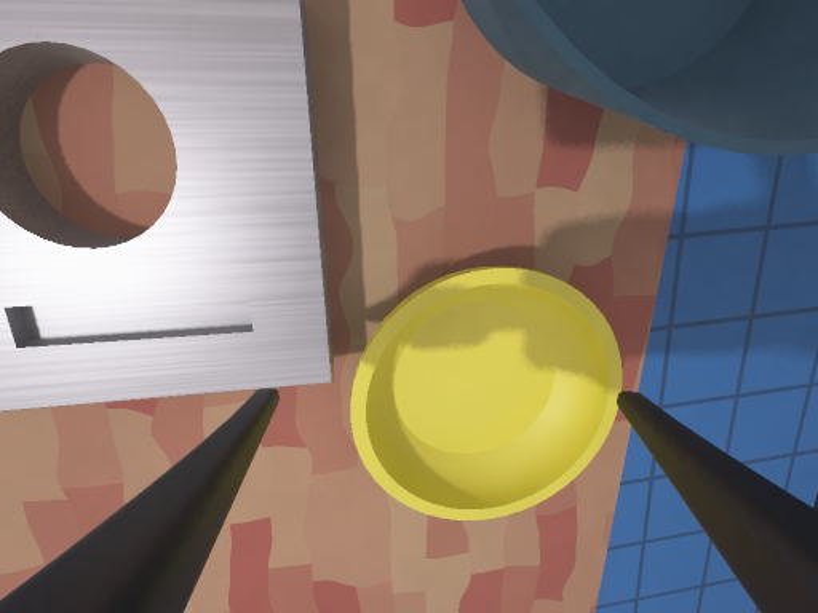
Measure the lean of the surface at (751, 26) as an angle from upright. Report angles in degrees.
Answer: 17
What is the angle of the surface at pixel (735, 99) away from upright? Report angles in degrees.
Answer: 17
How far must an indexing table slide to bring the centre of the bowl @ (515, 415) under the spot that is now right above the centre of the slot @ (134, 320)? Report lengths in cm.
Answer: 11.4
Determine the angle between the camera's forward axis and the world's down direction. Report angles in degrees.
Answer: 19
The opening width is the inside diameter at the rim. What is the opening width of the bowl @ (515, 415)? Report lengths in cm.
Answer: 8.6
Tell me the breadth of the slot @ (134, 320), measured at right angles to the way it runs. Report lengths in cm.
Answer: 1.2
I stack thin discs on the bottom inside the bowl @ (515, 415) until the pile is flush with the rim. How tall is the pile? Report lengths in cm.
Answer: 1.8
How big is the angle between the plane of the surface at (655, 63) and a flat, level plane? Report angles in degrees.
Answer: 0
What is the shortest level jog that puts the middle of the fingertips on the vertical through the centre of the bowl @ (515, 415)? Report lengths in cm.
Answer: 3.2
